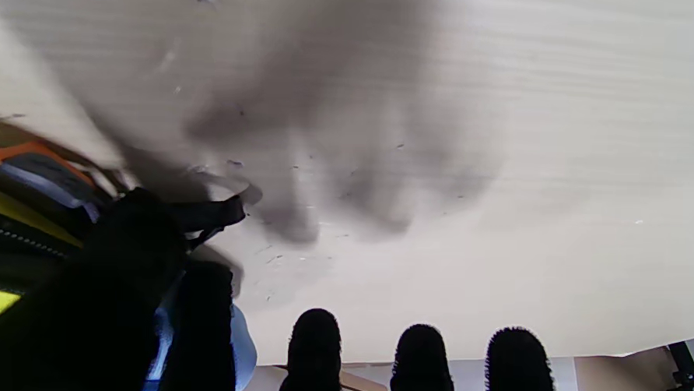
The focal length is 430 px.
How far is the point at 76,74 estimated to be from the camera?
10.0cm

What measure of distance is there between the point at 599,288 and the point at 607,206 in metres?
0.136

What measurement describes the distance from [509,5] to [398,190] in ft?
0.256

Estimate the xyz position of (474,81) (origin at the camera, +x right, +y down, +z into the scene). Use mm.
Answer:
(32, -29, 112)

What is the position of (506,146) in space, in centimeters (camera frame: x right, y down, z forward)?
(5.0, -1.5, 13.9)

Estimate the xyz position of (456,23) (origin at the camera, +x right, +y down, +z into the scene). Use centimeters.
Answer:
(2.4, -3.7, 9.6)

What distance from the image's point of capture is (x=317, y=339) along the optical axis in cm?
12.6

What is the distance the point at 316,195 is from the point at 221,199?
3.5 centimetres

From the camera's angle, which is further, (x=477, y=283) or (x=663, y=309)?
(x=663, y=309)

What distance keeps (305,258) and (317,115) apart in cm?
10.7

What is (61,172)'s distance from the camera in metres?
0.124

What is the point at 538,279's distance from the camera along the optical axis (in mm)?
266

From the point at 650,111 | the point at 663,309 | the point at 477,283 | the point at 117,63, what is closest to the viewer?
the point at 117,63

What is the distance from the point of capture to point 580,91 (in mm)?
118

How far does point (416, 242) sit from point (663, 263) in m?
0.160

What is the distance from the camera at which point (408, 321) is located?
33.7 cm

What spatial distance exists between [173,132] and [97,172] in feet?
0.120

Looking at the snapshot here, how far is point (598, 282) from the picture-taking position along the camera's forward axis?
0.918 feet

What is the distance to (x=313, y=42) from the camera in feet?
0.319

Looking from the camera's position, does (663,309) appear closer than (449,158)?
No

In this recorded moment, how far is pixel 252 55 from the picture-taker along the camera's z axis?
0.326ft

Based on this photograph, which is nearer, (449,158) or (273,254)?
(449,158)

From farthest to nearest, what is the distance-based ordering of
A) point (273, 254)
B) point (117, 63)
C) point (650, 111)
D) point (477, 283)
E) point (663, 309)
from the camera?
point (663, 309)
point (477, 283)
point (273, 254)
point (650, 111)
point (117, 63)
